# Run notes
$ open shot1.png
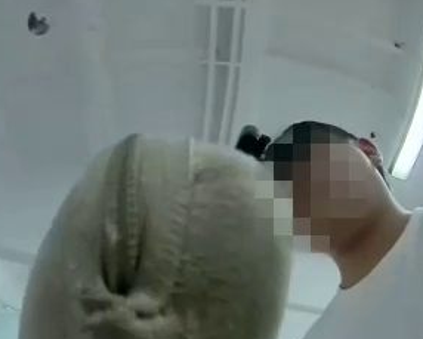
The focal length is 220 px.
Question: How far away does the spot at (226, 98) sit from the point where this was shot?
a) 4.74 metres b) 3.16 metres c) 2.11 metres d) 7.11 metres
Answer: c

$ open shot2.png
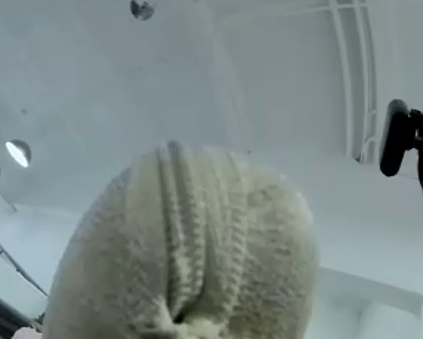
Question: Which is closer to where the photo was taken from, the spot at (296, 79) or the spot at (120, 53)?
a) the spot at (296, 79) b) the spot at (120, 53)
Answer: a

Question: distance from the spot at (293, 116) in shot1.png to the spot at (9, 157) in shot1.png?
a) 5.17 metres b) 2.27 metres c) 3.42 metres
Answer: c

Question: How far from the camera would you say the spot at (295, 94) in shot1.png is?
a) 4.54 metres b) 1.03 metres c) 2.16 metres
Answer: c

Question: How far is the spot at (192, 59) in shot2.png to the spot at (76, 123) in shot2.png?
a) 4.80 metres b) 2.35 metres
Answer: b

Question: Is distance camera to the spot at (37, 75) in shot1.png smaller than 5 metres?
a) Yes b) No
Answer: a

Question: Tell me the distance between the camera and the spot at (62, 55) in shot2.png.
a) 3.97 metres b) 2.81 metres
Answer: b

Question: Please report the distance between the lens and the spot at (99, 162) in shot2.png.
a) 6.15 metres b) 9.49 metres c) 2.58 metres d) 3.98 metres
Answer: d

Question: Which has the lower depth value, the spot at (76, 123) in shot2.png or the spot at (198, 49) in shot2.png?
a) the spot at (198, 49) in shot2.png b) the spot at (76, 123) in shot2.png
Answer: a

